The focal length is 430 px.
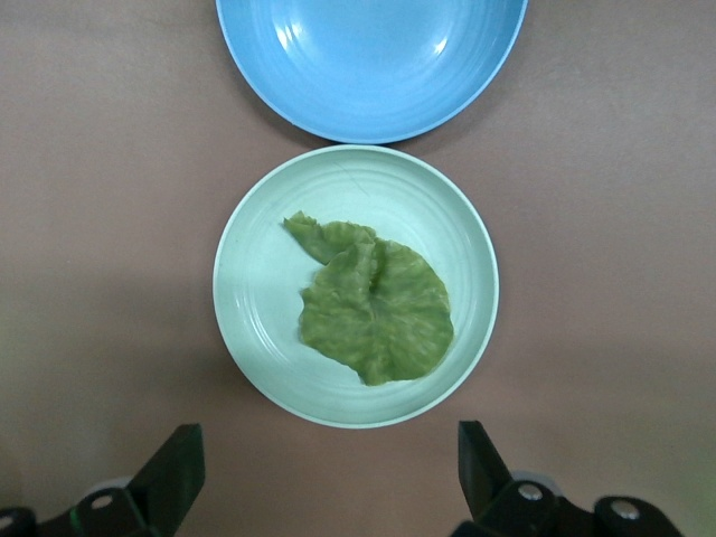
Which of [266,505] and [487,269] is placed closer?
[487,269]

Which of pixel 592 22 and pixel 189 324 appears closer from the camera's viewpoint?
pixel 592 22

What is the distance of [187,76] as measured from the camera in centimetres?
31.2

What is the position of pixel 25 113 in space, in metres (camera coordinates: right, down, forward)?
(-0.255, -0.119, 0.326)

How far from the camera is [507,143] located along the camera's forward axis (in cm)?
30.3

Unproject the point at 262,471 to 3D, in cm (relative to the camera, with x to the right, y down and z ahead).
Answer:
(-8.1, 16.6, 35.4)

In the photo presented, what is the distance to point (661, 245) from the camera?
307 millimetres

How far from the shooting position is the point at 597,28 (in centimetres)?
28.6

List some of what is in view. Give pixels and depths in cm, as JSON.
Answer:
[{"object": "lettuce", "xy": [376, 302], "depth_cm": 31.0}]

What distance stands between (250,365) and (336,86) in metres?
0.206

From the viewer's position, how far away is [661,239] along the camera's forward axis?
30.7 cm

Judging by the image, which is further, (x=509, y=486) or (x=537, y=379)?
(x=537, y=379)

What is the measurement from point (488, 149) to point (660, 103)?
11.8cm

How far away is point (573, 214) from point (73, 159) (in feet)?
1.233

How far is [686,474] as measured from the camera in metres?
0.330

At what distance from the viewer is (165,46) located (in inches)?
12.20

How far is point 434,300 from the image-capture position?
31.0cm

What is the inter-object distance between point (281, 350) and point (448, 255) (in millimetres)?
141
